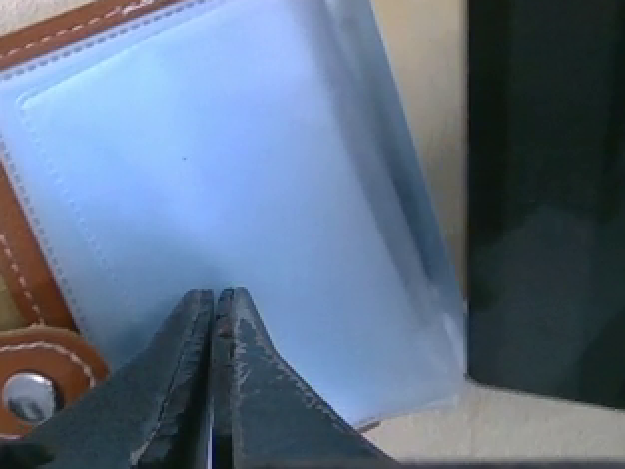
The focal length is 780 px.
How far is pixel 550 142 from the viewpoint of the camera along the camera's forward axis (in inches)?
4.39

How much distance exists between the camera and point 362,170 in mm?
150

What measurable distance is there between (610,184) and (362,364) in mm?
68

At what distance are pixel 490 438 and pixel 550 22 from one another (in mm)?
115

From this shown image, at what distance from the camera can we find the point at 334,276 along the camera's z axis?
15.4 centimetres

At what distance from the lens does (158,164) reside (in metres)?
0.139

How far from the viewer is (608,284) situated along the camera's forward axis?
0.120 metres

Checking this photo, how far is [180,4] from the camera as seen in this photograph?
5.34 inches

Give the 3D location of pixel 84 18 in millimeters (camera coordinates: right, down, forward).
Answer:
(-41, -39, 134)

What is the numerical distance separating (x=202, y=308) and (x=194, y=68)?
4.3 cm

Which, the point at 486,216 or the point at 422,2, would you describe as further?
the point at 422,2

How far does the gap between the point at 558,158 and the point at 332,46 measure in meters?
0.051

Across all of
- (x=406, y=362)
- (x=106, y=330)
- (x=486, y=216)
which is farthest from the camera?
(x=406, y=362)

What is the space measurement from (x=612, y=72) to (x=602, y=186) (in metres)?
0.017

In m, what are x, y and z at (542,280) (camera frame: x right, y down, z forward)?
(0.035, 0.007, 0.124)

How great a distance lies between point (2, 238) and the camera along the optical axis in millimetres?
137

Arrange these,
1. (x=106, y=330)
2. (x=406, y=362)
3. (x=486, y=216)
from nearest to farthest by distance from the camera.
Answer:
(x=486, y=216) → (x=106, y=330) → (x=406, y=362)

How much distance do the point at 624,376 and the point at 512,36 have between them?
0.059 m

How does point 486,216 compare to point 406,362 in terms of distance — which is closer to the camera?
point 486,216

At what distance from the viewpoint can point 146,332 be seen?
0.478 feet

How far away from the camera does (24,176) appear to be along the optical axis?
134mm

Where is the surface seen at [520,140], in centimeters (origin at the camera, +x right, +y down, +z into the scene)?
(3.0, -1.4, 11.3)

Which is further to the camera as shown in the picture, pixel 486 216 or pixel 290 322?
pixel 290 322
